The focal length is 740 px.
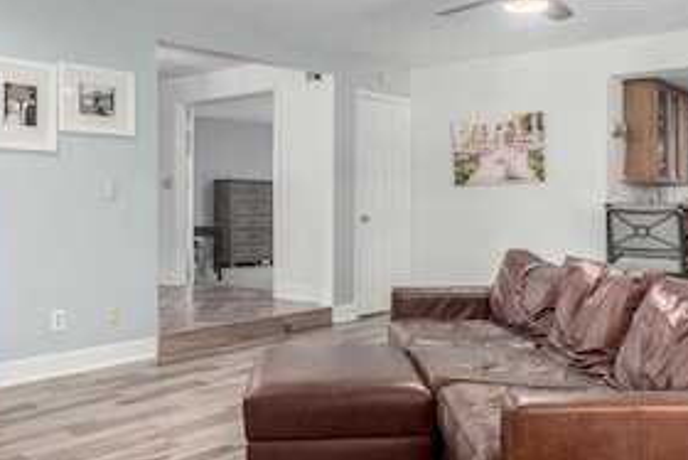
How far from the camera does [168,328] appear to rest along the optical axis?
18.1ft

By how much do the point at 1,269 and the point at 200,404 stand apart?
1.47 m

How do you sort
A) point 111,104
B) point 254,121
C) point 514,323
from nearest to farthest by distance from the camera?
point 514,323 < point 111,104 < point 254,121

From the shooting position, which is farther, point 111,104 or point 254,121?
point 254,121

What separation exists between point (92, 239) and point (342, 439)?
2.75 meters

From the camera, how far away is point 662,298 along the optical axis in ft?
8.46

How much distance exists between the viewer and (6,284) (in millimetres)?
4416

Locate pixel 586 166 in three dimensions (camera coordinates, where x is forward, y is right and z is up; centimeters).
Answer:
(607, 201, 54)

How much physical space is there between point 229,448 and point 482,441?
1.55 m

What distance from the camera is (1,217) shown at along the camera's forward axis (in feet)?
14.4

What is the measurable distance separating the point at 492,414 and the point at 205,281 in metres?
6.75

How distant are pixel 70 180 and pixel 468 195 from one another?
360 centimetres

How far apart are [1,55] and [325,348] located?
2.68 metres

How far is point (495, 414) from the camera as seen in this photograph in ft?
7.53

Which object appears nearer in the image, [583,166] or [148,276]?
[148,276]

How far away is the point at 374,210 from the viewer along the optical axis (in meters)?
6.90

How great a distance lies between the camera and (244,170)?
37.3 feet

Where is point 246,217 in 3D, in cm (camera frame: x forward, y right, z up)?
(1034, -133, 18)

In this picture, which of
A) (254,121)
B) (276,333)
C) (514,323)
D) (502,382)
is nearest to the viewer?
(502,382)

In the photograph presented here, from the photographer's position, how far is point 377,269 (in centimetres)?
694

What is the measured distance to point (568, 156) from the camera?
6160 mm

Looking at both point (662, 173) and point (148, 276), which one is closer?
point (148, 276)

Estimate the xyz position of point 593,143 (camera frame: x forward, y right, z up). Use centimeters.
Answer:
(600, 206, 71)
